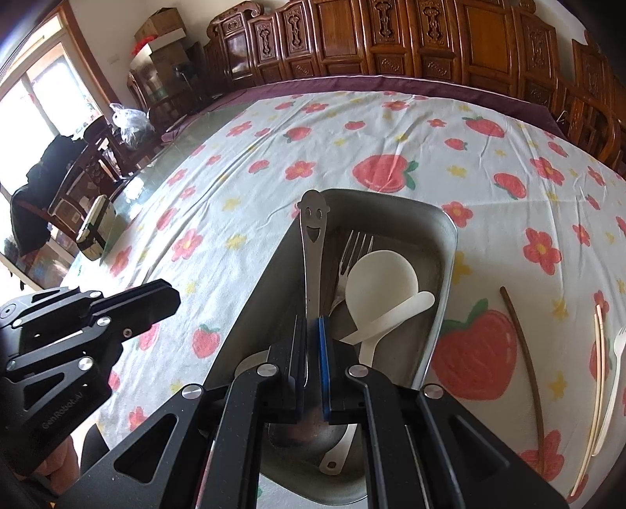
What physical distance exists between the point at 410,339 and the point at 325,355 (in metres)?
0.10

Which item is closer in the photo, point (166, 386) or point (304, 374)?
point (304, 374)

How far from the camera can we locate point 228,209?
310 millimetres

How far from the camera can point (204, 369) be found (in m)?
0.20

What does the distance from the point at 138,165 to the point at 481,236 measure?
5.678ft

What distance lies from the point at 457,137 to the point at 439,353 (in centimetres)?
31.6

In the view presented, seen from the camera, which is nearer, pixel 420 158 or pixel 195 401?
pixel 195 401

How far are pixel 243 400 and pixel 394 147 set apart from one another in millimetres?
338

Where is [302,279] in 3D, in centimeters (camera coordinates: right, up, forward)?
(-0.8, -1.3, 21.1)

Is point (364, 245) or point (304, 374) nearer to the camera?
point (304, 374)

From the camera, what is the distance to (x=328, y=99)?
451 mm

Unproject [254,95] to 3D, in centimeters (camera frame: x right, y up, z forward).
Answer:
(-29.8, 88.3, 101.5)

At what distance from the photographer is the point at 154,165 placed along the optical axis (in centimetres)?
55.9

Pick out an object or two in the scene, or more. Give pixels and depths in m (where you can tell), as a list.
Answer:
- metal spoon (311, 238): 0.139 m
- white plastic fork (617, 352)
- metal tray (447, 250)

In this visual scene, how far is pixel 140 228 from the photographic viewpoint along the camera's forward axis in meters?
0.37

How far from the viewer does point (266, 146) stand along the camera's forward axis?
382 mm

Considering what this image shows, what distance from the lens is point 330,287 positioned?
0.20 meters

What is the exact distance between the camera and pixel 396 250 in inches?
7.91
